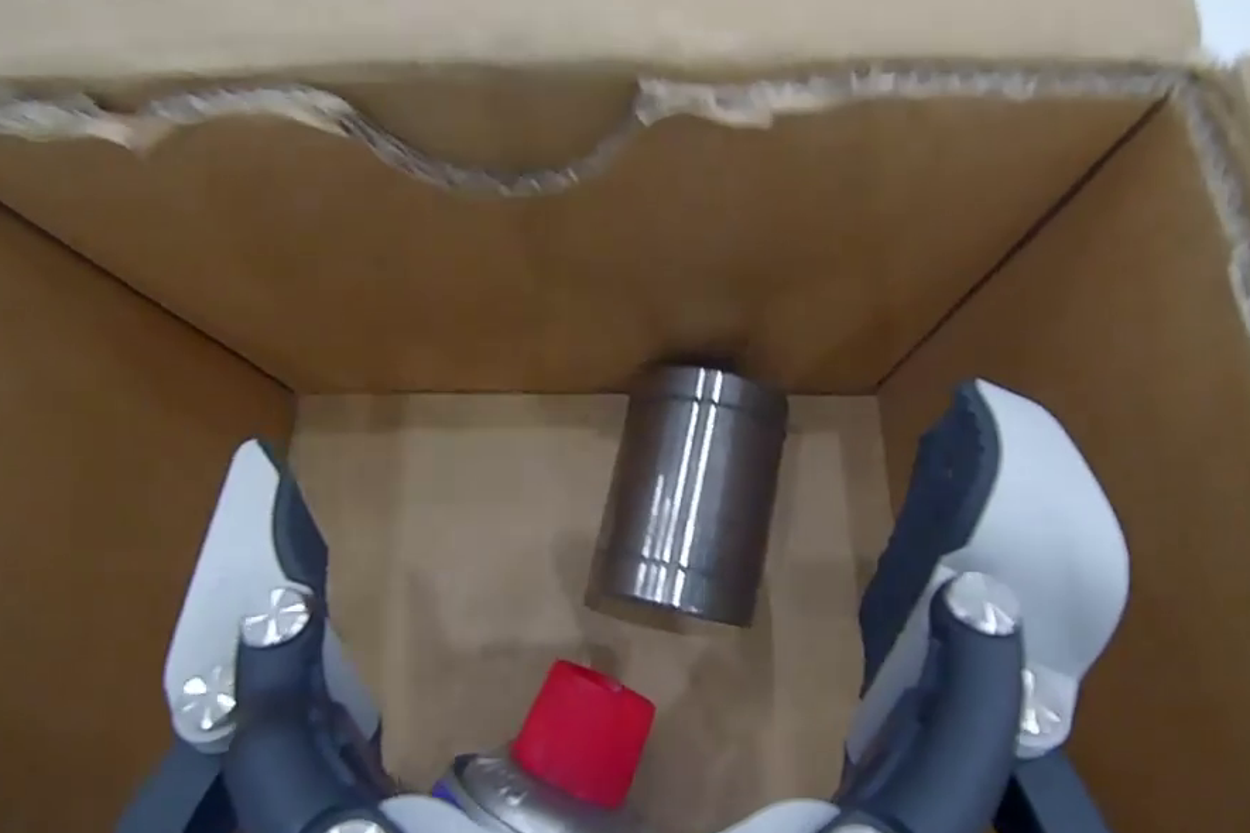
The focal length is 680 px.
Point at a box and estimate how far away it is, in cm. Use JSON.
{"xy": [372, 76], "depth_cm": 10.9}
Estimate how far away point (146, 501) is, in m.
0.176
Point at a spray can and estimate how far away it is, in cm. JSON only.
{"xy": [554, 791], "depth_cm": 16.9}
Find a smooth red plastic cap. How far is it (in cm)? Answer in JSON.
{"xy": [585, 729], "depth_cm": 17.6}
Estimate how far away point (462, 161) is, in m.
0.129
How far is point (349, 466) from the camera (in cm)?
24.6
